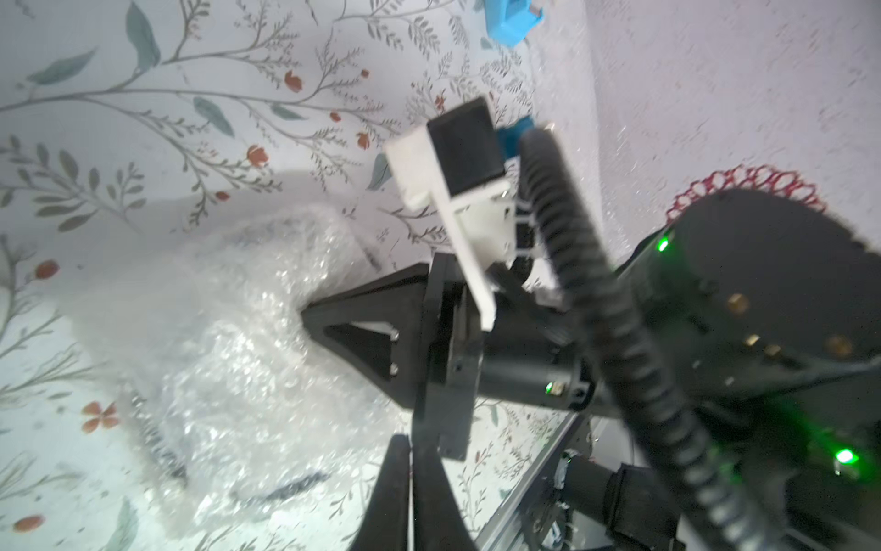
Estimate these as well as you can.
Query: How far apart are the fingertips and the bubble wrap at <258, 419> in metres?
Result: 0.111 metres
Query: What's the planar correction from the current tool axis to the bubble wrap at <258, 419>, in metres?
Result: left 0.087 metres, down 0.048 metres
